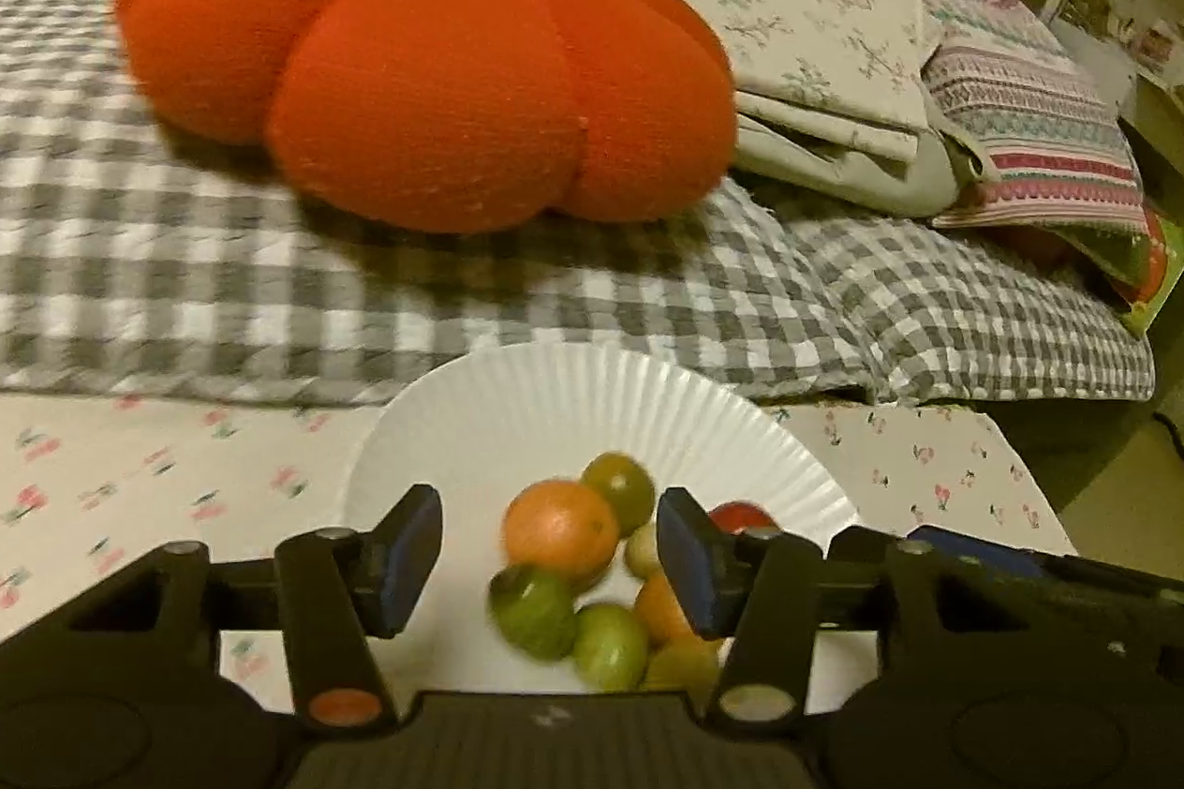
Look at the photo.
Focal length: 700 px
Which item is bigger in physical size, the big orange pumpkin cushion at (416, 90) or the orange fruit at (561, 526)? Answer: The big orange pumpkin cushion.
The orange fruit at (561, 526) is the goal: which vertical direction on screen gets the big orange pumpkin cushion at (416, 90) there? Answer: Down.
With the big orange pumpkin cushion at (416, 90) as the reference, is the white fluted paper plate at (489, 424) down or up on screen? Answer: Down.
